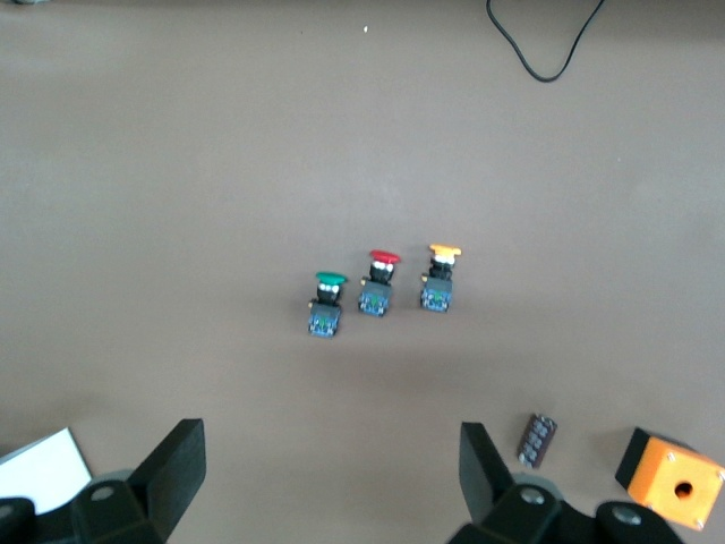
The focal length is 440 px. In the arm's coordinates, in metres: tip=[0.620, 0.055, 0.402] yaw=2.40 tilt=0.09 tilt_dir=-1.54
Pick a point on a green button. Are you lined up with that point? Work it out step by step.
Green button: pixel (325, 305)
Spot straight below the gripper: (373, 306)
Gap right in the image ≈ -0.059 m
Gap up in the image ≈ 0.001 m
Image right, in the arm's axes = (cos(yaw), sin(yaw)) = (cos(2.40), sin(2.40)) = (-0.737, 0.675)
Image up, in the arm's axes = (-sin(yaw), cos(yaw)) = (-0.675, -0.737)
Move = gap right × image right + gap up × image up = -0.059 × (-0.737, 0.675) + 0.001 × (-0.675, -0.737) = (0.043, -0.041) m
Goal = tip + move = (0.620, 0.055) + (0.043, -0.041) = (0.663, 0.014) m
Distance to move = √(0.043² + (-0.041)²) = 0.059 m
Lined up (within 0.02 m)? 0.059 ≥ 0.02, so no
